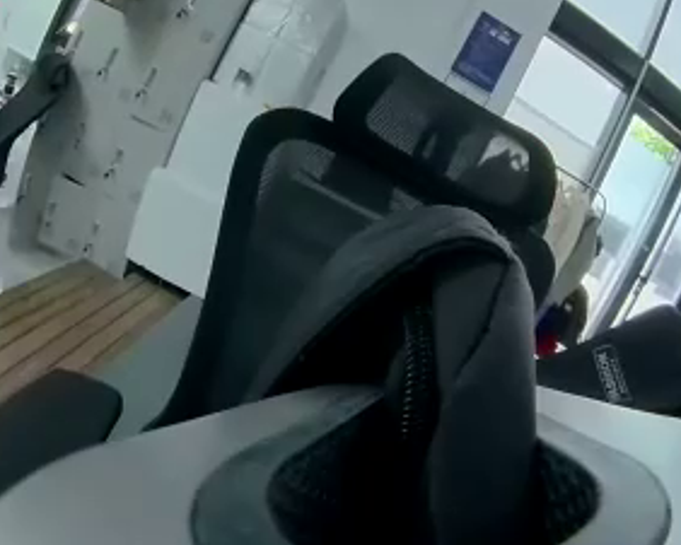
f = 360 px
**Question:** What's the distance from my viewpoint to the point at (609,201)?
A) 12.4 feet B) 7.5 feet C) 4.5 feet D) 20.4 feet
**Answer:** B

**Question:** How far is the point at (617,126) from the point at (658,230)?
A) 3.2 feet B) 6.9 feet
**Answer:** A

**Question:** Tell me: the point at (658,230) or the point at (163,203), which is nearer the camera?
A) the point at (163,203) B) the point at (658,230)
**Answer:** A

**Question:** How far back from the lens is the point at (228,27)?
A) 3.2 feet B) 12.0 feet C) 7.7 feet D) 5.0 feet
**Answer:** D

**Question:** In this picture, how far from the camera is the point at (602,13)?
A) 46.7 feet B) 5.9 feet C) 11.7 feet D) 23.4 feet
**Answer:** B

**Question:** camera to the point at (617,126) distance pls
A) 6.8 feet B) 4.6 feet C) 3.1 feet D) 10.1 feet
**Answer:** A

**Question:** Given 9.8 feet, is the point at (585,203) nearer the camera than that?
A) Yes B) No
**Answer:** A

